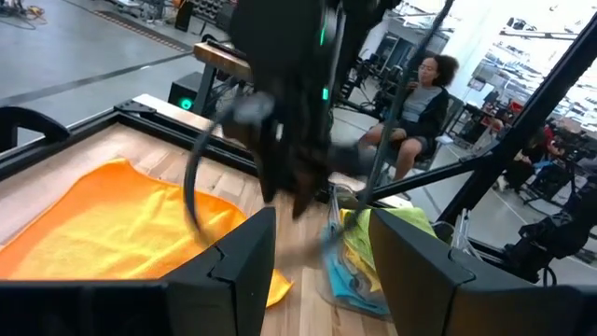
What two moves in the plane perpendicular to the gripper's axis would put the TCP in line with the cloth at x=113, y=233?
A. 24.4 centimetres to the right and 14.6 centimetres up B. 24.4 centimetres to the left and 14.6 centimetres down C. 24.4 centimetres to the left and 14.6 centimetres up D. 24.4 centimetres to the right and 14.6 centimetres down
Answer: B.
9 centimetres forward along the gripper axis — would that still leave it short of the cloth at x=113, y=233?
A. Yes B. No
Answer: A.
